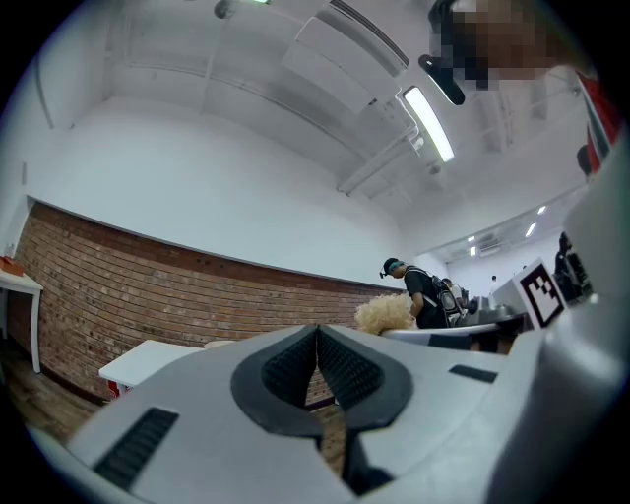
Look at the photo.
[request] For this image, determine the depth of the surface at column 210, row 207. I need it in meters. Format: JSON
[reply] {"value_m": 1.09}
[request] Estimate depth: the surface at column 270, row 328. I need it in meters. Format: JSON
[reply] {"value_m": 1.22}
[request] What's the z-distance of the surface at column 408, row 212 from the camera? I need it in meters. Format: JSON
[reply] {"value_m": 3.15}
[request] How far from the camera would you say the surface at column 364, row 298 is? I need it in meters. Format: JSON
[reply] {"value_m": 2.05}
